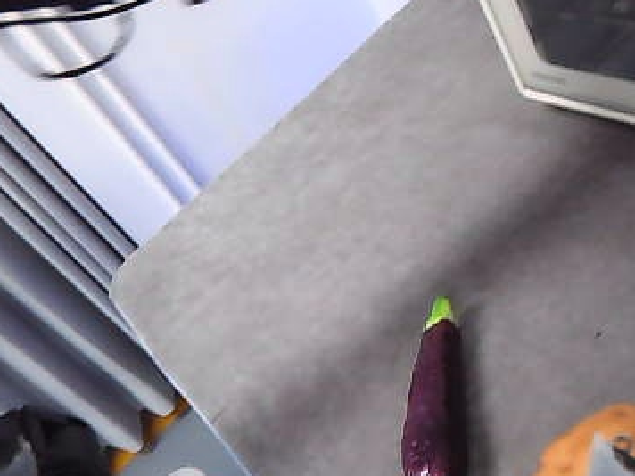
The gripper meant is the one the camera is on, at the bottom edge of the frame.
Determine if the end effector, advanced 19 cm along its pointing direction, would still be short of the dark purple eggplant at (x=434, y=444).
yes
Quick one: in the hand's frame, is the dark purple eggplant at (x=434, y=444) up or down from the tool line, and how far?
down: 20.6 cm
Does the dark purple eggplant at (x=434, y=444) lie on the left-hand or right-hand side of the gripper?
right
